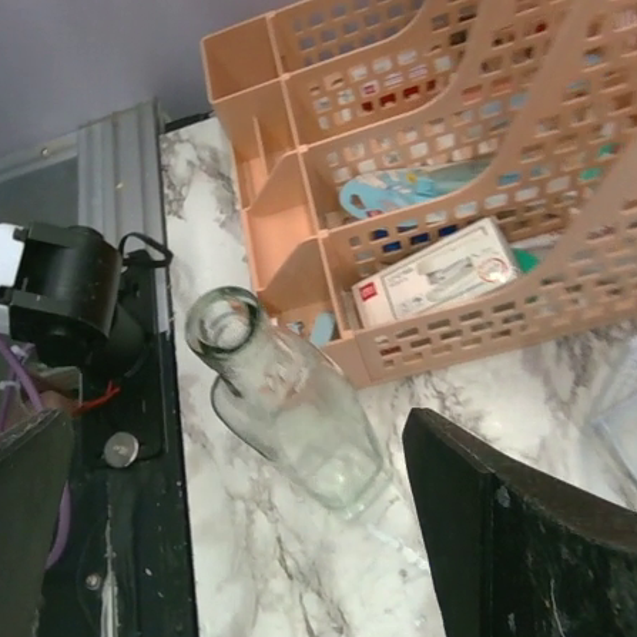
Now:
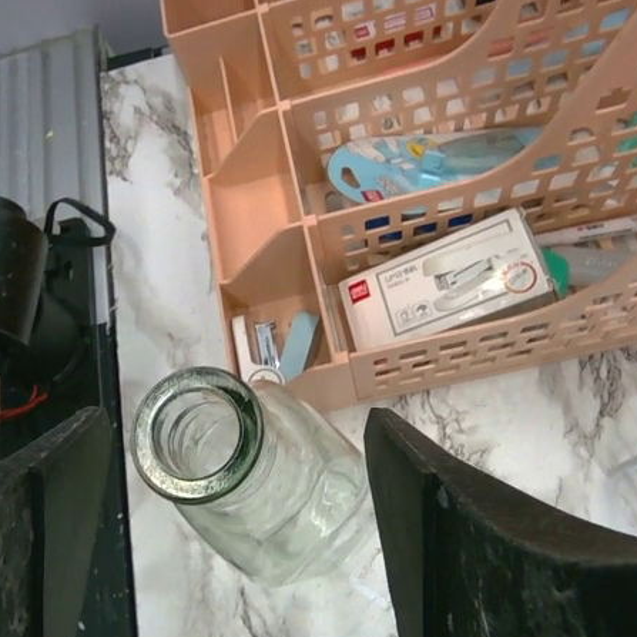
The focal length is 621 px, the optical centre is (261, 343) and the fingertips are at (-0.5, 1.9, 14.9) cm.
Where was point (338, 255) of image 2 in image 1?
[351, 264]
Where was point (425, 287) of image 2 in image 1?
[419, 283]
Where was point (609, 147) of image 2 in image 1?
[556, 164]
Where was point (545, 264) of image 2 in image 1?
[514, 259]
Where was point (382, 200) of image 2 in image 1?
[381, 215]
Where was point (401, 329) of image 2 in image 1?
[401, 318]
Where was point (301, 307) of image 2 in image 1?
[323, 309]
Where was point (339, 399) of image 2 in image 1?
[355, 378]
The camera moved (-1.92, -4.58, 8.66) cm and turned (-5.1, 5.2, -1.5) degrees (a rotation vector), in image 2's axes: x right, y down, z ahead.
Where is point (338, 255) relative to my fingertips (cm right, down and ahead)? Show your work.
Same point in image 1: (351, 264)
Lens distortion: small
With the camera's turn undone = (351, 264) rotated by (5.1, -5.2, 1.5) degrees = (298, 210)
Shift in y = 210 - 255 = -45 px
Pixels from centre = 210 - 343 = -133 px
Depth = (focal length · move down - pixels from centre · move ahead) / shift = (621 · (-4.58) - (-133) · 8.66) / (-45) = (-2844.18 - (-1151.78)) / (-45) = -1692.4 / (-45) = 37.6 cm
Right of the camera = (x - centre x) · depth / focal length = (338 - 261) · 37.6 / 621 = 4.7 cm
Down from the camera = (y - centre y) · depth / focal length = (255 - 343) · 37.6 / 621 = -5.3 cm
Offset = (right, down, depth) - fingertips = (4.7, -5.3, 37.6) - (-0.5, 1.9, 14.9) = (5.2, -7.2, 22.7) cm
Between the fingers? no
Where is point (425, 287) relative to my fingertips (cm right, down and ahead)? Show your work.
Same point in image 1: (419, 283)
Lens distortion: small
With the camera's turn undone = (419, 283) rotated by (5.1, -5.2, 1.5) degrees = (364, 232)
Shift in x = 364 - 425 = -61 px
Pixels from centre = 364 - 261 = 103 px
Depth = (focal length · move right - pixels from centre · move ahead) / shift = (621 · (-1.92) - 103 · 8.66) / (-61) = (-1192.32 - 891.98) / (-61) = -2084.3 / (-61) = 34.2 cm
Right of the camera = (x - centre x) · depth / focal length = (425 - 261) · 34.2 / 621 = 9.0 cm
Down from the camera = (y - centre y) · depth / focal length = (287 - 343) · 34.2 / 621 = -3.1 cm
Offset = (right, down, depth) - fingertips = (9.0, -3.1, 34.2) - (-0.5, 1.9, 14.9) = (9.5, -5.0, 19.3) cm
Between the fingers? no
